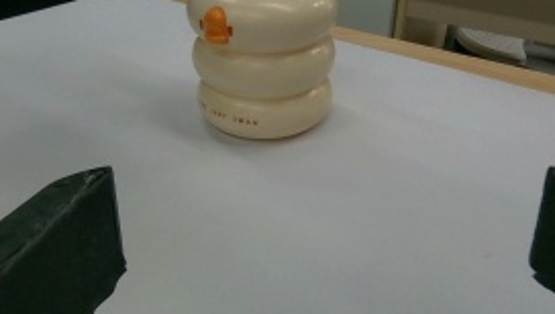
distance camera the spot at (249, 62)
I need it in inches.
11.1 in.
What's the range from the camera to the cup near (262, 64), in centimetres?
28.3 cm.
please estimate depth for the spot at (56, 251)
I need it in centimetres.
7.0 cm.
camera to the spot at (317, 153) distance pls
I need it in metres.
0.306 m.
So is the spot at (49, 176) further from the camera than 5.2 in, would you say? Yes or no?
Yes.
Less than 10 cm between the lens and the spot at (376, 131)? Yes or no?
No.
